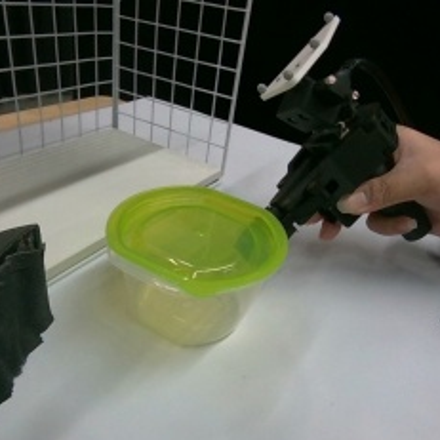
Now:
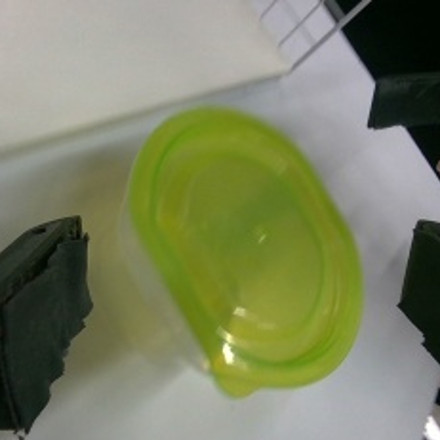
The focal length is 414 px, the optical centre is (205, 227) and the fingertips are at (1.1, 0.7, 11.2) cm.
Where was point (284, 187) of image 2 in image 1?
[206, 208]
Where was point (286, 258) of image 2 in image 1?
[222, 235]
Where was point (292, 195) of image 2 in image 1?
[212, 209]
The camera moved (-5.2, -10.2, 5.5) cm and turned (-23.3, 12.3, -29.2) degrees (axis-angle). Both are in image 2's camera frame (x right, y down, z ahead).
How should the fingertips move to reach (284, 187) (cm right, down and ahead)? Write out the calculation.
In image 1: (206, 208)
Lens distortion: small
With the camera's turn undone = (206, 208) rotated by (23.3, -12.3, 29.2) degrees = (171, 10)
Shift in y = 10 - 187 = -177 px
Pixels from centre = 10 - 227 = -217 px
Depth = (focal length * move down - pixels from centre * move ahead) / shift = (414 * (-10.2) - (-217) * 5.5) / (-177) = (-4222.8 - (-1193.5)) / (-177) = -3029.3 / (-177) = 17.1 cm
Right of the camera = (x - centre x) * depth / focal length = (284 - 205) * 17.1 / 414 = 3.3 cm
Down from the camera = (y - centre y) * depth / focal length = (187 - 227) * 17.1 / 414 = -1.7 cm
Offset = (right, down, depth) - fingertips = (3.3, -1.7, 17.1) - (1.1, 0.7, 11.2) = (2.2, -2.4, 5.9) cm
Between the fingers? no
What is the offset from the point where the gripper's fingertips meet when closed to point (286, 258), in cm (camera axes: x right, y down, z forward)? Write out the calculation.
In image 1: (222, 235)
Lens distortion: small
With the camera's turn undone = (222, 235) rotated by (23.3, -12.3, 29.2) degrees = (172, 49)
Shift in y = 49 - 258 = -209 px
Pixels from centre = 49 - 227 = -178 px
Depth = (focal length * move down - pixels from centre * move ahead) / shift = (414 * (-10.2) - (-178) * 5.5) / (-209) = (-4222.8 - (-979)) / (-209) = -3243.8 / (-209) = 15.5 cm
Right of the camera = (x - centre x) * depth / focal length = (286 - 205) * 15.5 / 414 = 3.0 cm
Down from the camera = (y - centre y) * depth / focal length = (258 - 227) * 15.5 / 414 = 1.2 cm
Offset = (right, down, depth) - fingertips = (3.0, 1.2, 15.5) - (1.1, 0.7, 11.2) = (1.9, 0.5, 4.3) cm
Between the fingers? no
